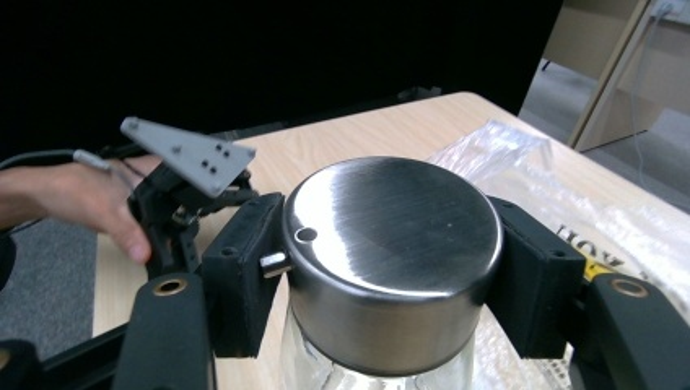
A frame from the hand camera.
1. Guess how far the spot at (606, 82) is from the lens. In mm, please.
Roughly 1438 millimeters from the viewpoint.
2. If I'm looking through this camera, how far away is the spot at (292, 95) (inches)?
The depth is 37.5 inches.
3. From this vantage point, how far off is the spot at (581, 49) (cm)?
The depth is 154.9 centimeters.
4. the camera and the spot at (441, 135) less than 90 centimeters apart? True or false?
true
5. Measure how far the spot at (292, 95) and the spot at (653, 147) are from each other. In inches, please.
Close to 71.3 inches.
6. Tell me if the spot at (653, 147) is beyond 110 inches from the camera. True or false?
false
